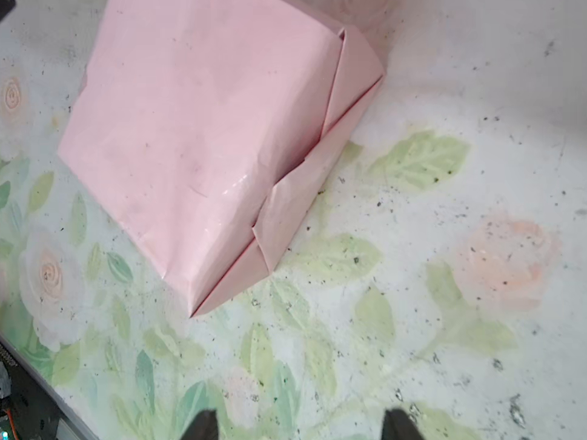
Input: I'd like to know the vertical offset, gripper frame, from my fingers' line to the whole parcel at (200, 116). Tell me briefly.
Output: Around 36 mm up, I think.
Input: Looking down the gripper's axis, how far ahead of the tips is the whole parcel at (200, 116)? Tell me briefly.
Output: Still 120 mm.
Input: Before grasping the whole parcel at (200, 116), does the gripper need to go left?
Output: yes
